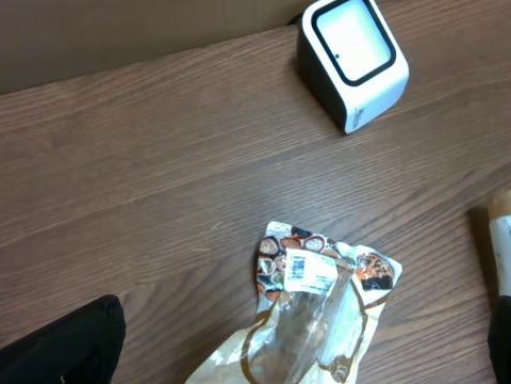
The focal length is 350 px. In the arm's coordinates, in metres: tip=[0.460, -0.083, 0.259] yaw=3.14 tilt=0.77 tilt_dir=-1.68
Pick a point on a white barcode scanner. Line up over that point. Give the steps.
White barcode scanner: pixel (350, 58)
Going straight down, the gripper lands at: (274, 307)
Gap right in the image ~ 0.069 m
Gap up in the image ~ 0.240 m
Image right, in the arm's axes = (cos(yaw), sin(yaw)) = (cos(3.14), sin(3.14)) = (-1.000, 0.002)
Image up, in the arm's axes = (-sin(yaw), cos(yaw)) = (-0.002, -1.000)
Move = gap right * image right + gap up * image up = 0.069 * (-1.000, 0.002) + 0.240 * (-0.002, -1.000) = (-0.069, -0.240) m
Goal = tip + move = (0.460, -0.083) + (-0.069, -0.240) = (0.391, -0.323) m
Length of the move = sqrt((-0.069)**2 + (-0.240)**2) = 0.250 m
Lined up before moving (within 0.02 m)? 0.250 >= 0.02, so no
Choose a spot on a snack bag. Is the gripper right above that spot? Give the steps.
Snack bag: pixel (301, 257)
Going straight down, the gripper lands at: (274, 307)
Gap right in the image ~ 0.025 m
Gap up in the image ~ 0.046 m
Image right, in the arm's axes = (cos(yaw), sin(yaw)) = (cos(3.14), sin(3.14)) = (-1.000, 0.002)
Image up, in the arm's axes = (-sin(yaw), cos(yaw)) = (-0.002, -1.000)
Move = gap right * image right + gap up * image up = 0.025 * (-1.000, 0.002) + 0.046 * (-0.002, -1.000) = (-0.025, -0.046) m
Goal = tip + move = (0.460, -0.083) + (-0.025, -0.046) = (0.435, -0.129) m
Length of the move = sqrt((-0.025)**2 + (-0.046)**2) = 0.052 m
Lined up (within 0.02 m)? 0.052 >= 0.02, so no
